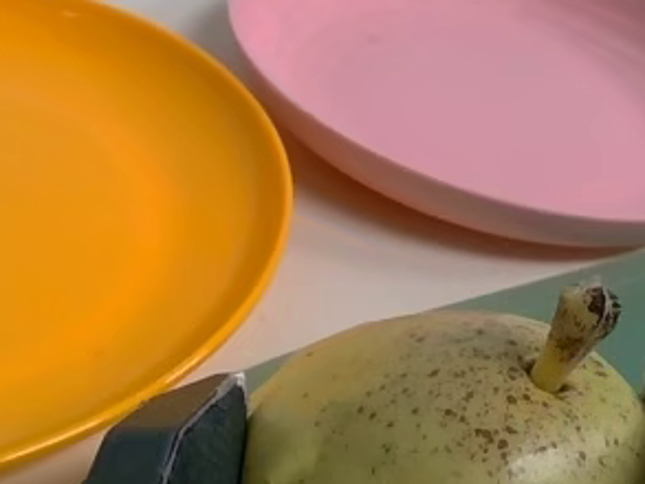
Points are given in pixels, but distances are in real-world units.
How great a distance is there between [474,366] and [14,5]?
0.240m

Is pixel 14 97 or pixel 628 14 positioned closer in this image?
pixel 14 97

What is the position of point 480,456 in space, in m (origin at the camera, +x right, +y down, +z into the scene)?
(0.016, 0.021, 0.085)

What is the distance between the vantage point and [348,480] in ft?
0.286

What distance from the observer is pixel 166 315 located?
201mm

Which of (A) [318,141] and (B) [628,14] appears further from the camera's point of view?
(B) [628,14]

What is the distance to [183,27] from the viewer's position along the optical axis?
33.3cm

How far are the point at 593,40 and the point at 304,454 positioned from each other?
0.314m

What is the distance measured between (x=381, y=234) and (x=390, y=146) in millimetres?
43

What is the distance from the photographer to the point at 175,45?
0.276 metres

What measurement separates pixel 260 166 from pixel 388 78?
9.4cm

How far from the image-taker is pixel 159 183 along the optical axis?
0.804 feet

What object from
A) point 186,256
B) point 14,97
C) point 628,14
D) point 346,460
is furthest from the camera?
point 628,14

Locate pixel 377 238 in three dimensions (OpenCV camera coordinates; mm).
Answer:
(16, -1, 249)

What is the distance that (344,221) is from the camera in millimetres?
253

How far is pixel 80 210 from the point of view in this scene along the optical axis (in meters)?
0.234

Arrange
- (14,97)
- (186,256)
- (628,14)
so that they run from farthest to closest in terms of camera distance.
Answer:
(628,14), (14,97), (186,256)

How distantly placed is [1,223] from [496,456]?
0.571ft

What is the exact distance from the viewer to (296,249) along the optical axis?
239 mm

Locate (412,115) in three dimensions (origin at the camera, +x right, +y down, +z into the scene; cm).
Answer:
(3.1, -4.3, 30.2)

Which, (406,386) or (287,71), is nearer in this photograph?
(406,386)

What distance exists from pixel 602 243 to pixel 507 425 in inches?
6.87

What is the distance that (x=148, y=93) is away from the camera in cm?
27.3
